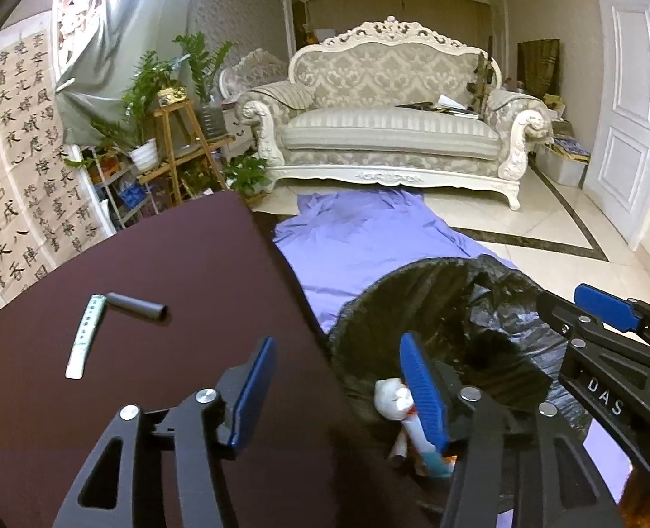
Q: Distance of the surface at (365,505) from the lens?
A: Estimated at 0.088 m.
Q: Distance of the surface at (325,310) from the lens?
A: Estimated at 0.988 m.
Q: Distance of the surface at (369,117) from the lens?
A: Estimated at 1.359 m.
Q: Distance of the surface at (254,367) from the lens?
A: Estimated at 0.093 m.
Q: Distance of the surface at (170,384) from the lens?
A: Estimated at 0.145 m.
